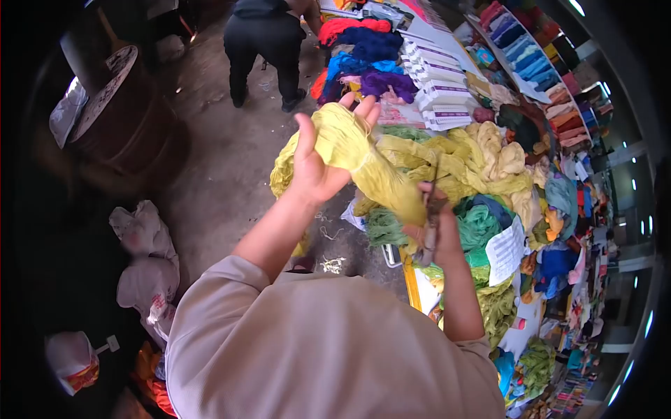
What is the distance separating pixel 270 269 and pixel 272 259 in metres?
0.02

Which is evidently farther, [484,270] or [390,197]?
[484,270]

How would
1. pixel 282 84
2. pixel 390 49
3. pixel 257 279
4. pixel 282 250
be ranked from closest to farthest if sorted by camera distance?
pixel 257 279, pixel 282 250, pixel 390 49, pixel 282 84

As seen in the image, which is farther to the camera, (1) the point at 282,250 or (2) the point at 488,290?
(2) the point at 488,290

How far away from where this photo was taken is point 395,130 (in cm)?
83.6

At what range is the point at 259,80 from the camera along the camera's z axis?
4.990ft

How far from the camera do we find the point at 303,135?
256 mm

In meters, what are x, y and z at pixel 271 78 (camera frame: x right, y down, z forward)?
(-0.592, -1.119, 1.479)

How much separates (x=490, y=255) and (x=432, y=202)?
1.839 feet

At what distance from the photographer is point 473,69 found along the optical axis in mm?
1141

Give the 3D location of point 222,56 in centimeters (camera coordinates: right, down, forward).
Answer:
(-124.8, -161.3, 152.6)

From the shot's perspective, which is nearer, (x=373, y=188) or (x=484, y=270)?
(x=373, y=188)

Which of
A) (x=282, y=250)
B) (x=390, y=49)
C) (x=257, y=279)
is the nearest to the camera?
(x=257, y=279)

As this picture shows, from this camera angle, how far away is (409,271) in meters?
0.78

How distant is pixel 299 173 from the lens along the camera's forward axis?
0.29 metres

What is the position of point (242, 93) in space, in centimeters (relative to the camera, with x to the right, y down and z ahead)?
(-74.2, -87.5, 128.6)

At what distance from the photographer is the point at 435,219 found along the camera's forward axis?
297 mm

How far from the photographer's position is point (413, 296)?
0.78m

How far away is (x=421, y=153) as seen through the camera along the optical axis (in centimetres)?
75.8

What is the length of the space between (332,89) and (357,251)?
1036 millimetres

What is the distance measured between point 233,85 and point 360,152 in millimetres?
1410

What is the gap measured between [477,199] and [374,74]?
0.70m

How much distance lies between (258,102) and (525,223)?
2071 mm
